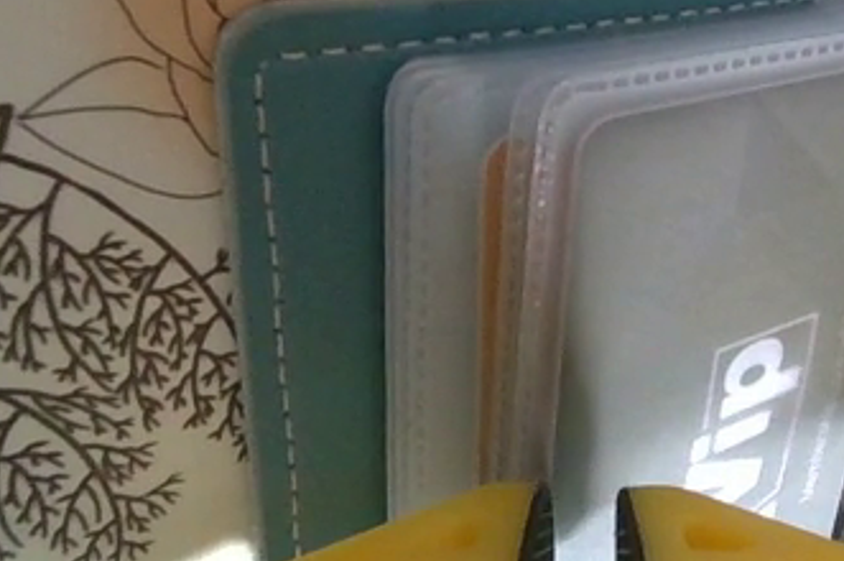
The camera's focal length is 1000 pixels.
am I lined up on the card holder at pixel (320,291) to within 2 cm Answer: No
